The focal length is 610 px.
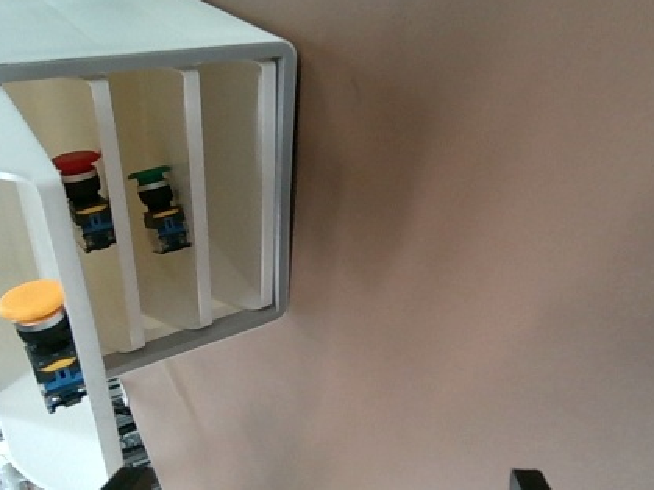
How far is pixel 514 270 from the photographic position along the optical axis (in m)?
0.353

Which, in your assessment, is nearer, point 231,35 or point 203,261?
point 231,35

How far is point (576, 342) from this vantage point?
1.068 ft

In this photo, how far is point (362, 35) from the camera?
429mm

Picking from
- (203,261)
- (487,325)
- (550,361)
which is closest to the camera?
(550,361)

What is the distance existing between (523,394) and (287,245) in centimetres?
29.0

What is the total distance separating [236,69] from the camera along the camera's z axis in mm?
518

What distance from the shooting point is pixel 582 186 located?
301mm

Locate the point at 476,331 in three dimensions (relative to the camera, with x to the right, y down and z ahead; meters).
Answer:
(0.099, 0.057, 0.393)

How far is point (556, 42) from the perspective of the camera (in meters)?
0.298

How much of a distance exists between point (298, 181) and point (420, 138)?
176 mm

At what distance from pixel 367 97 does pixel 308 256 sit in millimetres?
182

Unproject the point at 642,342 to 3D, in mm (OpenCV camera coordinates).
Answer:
(158, 49, 290)

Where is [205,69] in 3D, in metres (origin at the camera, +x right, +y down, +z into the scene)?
(-0.101, -0.147, 0.523)

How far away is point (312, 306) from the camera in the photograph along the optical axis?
586 millimetres

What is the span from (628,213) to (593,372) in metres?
0.093

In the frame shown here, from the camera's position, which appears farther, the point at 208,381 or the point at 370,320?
the point at 208,381

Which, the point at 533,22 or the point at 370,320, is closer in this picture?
the point at 533,22

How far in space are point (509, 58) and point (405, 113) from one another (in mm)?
95

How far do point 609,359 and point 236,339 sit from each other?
0.553m

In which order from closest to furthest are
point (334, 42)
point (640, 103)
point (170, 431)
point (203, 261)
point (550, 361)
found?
point (640, 103), point (550, 361), point (334, 42), point (203, 261), point (170, 431)

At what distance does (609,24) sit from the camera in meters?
0.272

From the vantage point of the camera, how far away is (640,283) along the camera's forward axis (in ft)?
0.933
